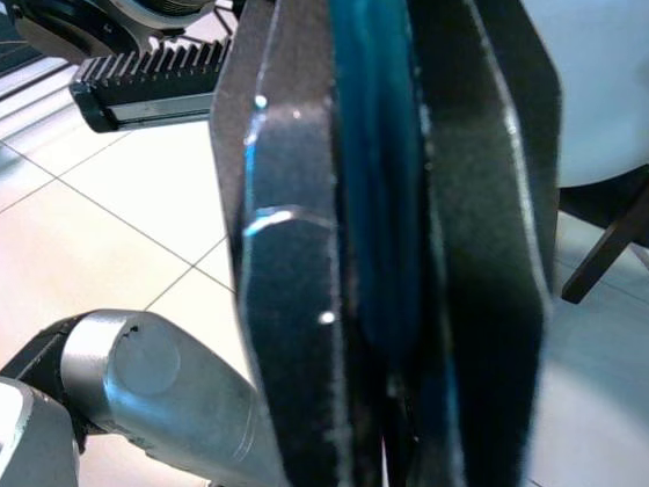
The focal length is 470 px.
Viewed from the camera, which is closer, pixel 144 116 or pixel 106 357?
pixel 144 116

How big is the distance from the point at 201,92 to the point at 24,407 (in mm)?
254

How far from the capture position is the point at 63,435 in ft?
0.958

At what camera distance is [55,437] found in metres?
0.285

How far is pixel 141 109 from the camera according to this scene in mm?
106

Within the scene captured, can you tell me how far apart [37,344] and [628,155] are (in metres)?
0.756

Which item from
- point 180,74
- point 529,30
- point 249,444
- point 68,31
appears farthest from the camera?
point 249,444

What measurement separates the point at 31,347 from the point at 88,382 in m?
0.056

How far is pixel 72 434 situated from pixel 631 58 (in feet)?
2.262

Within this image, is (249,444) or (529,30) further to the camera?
(249,444)

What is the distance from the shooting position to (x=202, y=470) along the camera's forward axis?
433 mm

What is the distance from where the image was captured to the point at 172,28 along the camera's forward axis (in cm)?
23.1

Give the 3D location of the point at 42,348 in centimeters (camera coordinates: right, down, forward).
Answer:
(-20.5, 7.6, 34.2)

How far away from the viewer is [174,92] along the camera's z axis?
4.06 inches

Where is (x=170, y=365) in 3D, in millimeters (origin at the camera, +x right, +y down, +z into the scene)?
(-119, 94, 365)

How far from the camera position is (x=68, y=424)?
0.302 meters

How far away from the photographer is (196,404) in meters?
0.381

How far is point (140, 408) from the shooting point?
0.345 metres

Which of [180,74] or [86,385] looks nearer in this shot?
[180,74]

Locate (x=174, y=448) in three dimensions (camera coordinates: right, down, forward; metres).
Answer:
(-0.122, 0.165, 0.382)

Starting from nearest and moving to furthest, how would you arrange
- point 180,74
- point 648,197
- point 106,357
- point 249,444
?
point 180,74
point 106,357
point 249,444
point 648,197

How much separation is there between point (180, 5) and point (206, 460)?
363 mm

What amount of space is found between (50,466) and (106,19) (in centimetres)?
25.4
